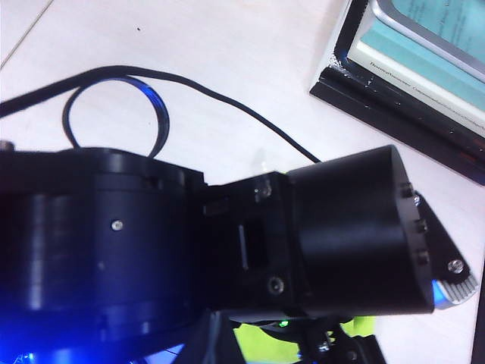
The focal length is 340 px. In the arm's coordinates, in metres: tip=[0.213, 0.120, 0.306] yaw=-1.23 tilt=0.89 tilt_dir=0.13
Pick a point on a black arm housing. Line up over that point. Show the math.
Black arm housing: pixel (226, 242)
Where the gripper would land: (204, 310)
Gap right in the picture ≈ 0.006 m
Gap up in the picture ≈ 0.022 m
Picture right, in the arm's axes = (cos(yaw), sin(yaw)) = (cos(-1.23), sin(-1.23)) = (0.334, -0.942)
Picture up, in the arm's axes = (-sin(yaw), cos(yaw)) = (0.942, 0.334)
Move = gap right × picture right + gap up × picture up = 0.006 × (0.334, -0.942) + 0.022 × (0.942, 0.334) = (0.023, 0.002) m
Goal = tip + move = (0.213, 0.120) + (0.023, 0.002) = (0.236, 0.122) m
Distance to move = √(0.023² + 0.002²) = 0.023 m
Already lined up (within 0.02 m)? 0.023 ≥ 0.02, so no
